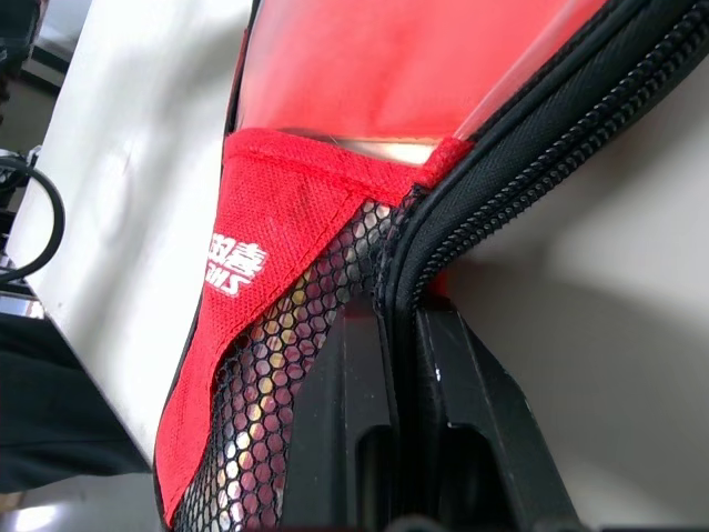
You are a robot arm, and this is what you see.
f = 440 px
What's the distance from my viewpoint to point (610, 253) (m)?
0.086 meters

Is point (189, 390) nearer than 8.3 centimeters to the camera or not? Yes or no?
no

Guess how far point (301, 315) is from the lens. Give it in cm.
10.1 centimeters

